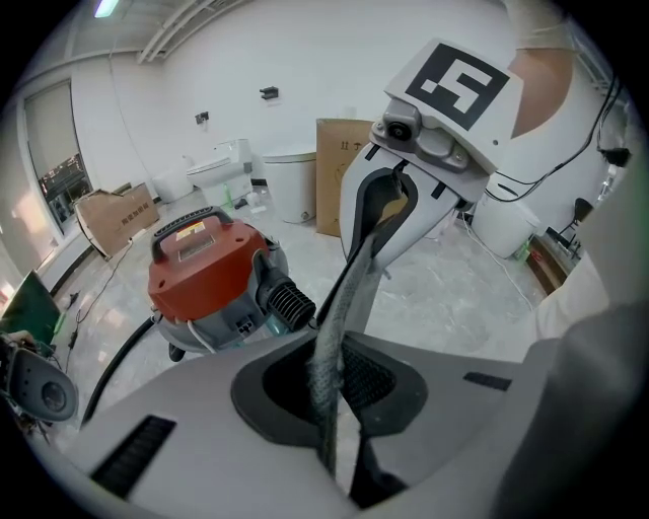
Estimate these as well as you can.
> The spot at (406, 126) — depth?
0.074 m.
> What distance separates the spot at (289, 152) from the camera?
0.788 m.
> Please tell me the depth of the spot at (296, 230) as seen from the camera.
1.037 m.
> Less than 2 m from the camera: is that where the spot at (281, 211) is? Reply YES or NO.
YES.
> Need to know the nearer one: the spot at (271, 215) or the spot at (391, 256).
The spot at (391, 256).
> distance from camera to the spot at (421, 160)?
0.091 m.
